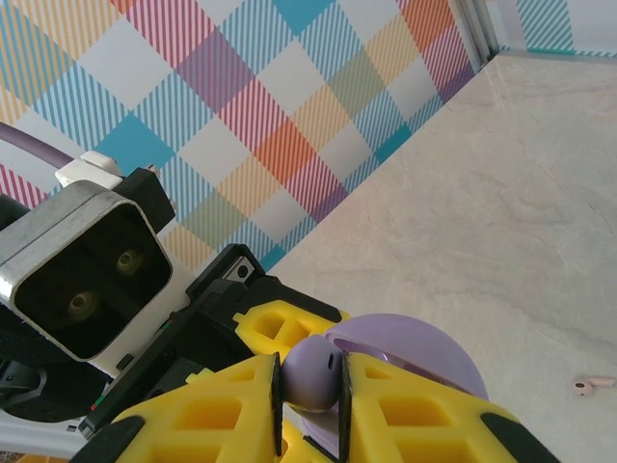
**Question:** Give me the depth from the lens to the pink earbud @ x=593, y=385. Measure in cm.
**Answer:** 32.6

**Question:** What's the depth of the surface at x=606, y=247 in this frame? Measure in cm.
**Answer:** 38.5

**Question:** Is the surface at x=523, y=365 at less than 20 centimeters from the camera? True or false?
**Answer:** False

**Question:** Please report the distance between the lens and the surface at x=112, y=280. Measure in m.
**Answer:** 0.118

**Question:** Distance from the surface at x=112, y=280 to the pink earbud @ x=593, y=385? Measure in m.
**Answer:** 0.393

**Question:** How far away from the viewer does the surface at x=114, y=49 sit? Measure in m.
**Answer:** 0.505

